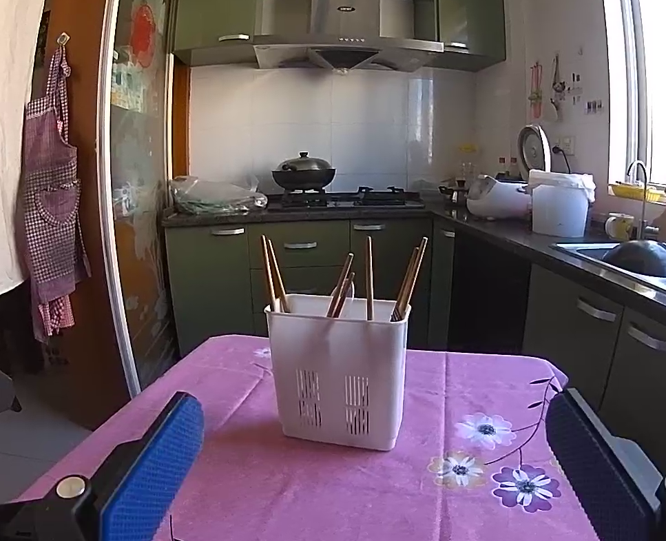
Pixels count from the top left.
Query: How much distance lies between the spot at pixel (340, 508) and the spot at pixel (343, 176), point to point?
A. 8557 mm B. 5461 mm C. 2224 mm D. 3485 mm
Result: C
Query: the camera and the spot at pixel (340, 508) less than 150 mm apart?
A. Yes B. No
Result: B
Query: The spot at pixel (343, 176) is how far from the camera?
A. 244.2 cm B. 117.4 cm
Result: A
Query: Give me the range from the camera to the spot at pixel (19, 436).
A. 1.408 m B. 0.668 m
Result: A
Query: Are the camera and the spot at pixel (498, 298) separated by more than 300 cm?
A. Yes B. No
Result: B
